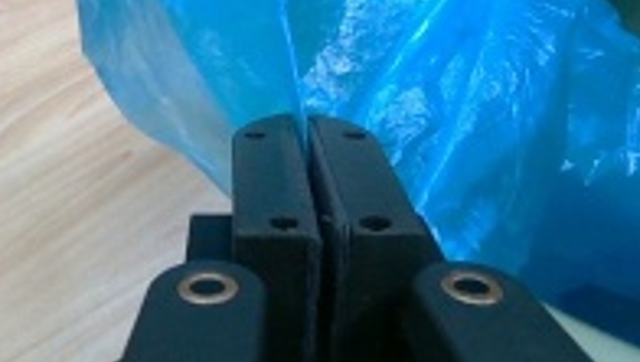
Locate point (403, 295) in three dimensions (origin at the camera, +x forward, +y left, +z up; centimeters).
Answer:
(8.3, -0.9, -1.3)

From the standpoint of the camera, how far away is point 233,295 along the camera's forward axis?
0.072 metres

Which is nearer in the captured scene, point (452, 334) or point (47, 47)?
point (452, 334)

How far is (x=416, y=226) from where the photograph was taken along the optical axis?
8.3 centimetres

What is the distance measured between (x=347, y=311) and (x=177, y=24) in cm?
7.9

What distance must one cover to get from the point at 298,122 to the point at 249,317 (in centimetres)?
5.8

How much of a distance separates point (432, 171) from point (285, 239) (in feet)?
0.226

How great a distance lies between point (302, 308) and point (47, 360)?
251mm

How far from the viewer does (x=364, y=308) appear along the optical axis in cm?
8.3

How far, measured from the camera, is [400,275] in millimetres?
82

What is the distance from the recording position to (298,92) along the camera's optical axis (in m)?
0.128

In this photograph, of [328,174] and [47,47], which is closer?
[328,174]

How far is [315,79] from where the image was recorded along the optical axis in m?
0.146

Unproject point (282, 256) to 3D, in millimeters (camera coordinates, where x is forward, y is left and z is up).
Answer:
(80, 4, -8)

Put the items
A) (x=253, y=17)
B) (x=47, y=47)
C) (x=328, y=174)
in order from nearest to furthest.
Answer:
(x=328, y=174) < (x=253, y=17) < (x=47, y=47)

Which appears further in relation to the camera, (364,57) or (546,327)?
(364,57)

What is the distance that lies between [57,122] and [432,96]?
303 mm

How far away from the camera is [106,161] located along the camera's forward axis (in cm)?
37.8

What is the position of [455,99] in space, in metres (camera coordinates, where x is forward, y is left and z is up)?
(0.149, -0.027, 0.017)

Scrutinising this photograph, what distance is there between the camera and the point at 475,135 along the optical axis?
15.0 cm

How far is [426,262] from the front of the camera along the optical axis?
0.271 feet

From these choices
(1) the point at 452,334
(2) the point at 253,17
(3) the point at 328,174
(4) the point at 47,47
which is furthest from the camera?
(4) the point at 47,47

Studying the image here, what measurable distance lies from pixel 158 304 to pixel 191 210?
29.7 cm
